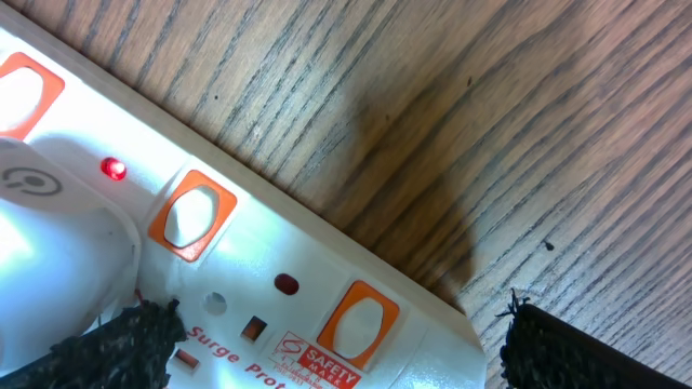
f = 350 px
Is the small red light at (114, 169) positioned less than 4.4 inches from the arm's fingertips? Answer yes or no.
yes
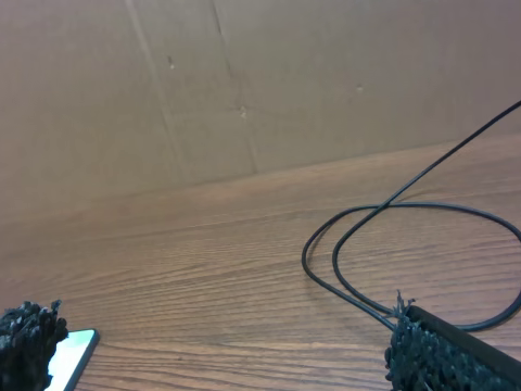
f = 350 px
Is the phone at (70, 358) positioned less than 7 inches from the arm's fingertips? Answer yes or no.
no
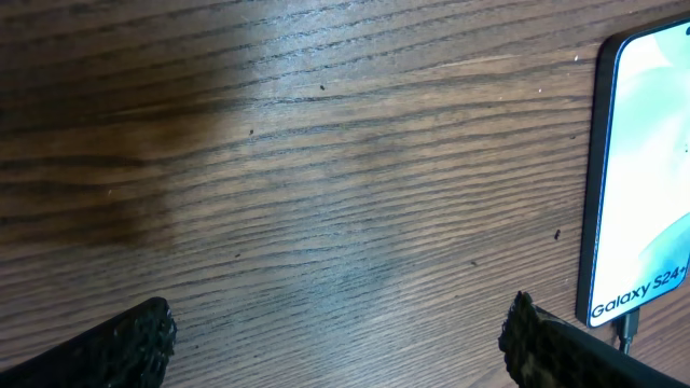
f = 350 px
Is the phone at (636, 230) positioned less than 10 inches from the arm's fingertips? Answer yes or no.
yes
